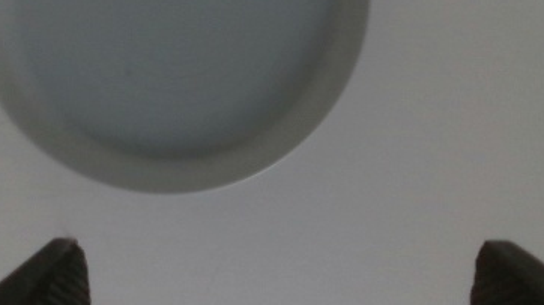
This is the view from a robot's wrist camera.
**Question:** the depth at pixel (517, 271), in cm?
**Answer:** The depth is 10.6 cm.

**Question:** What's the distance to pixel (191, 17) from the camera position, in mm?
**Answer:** I'd estimate 334 mm.

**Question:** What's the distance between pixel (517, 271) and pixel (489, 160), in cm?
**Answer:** Around 24.5 cm, point to point.

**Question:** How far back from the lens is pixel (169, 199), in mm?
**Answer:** It's 333 mm away.

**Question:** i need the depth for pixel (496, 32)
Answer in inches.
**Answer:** Depth: 13.5 in.

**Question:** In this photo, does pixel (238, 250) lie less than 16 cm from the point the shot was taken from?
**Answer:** no

